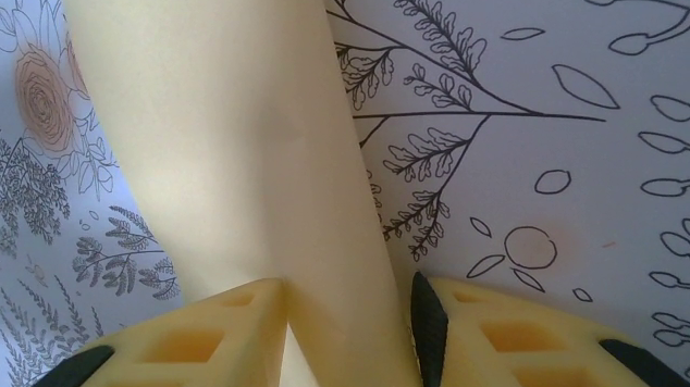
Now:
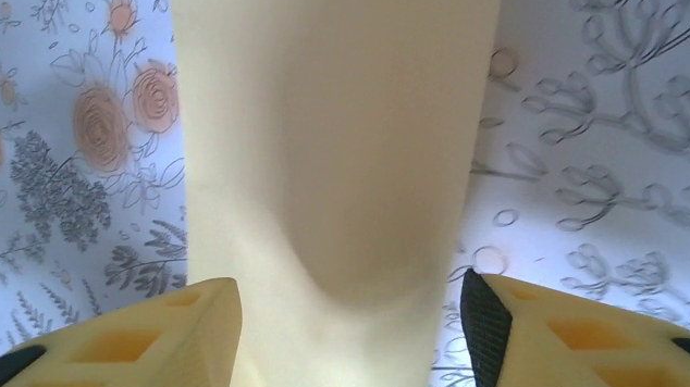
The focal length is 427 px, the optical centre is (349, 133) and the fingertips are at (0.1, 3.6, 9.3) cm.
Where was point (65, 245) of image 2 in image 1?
[33, 237]
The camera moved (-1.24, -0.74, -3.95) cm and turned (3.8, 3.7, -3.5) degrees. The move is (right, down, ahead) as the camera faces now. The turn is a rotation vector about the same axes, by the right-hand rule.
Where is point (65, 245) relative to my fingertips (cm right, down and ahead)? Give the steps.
Match in image 1: (33, 237)
Lens distortion: small
Without the rotation = (33, 237) rotated by (-3.8, -3.7, 3.5) degrees = (-25, 252)
Disparity in x = -25 - 65 = -90 px
Pixels from centre = -25 - 349 = -374 px
Depth = (focal length · move right - pixels from centre · move ahead) / disparity = (427 · (-1.24) - (-374) · (-3.95)) / (-90) = (-529.48 - 1477.3) / (-90) = -2006.78 / (-90) = 22.3 cm
Right of the camera ≈ -15.0 cm
Down from the camera ≈ 5.9 cm
Offset = (right, down, depth) - fingertips = (-15.0, 5.9, 22.3) - (0.1, 3.6, 9.3) = (-15.1, 2.3, 13.0) cm
Would closing now pinch that exact spot? no
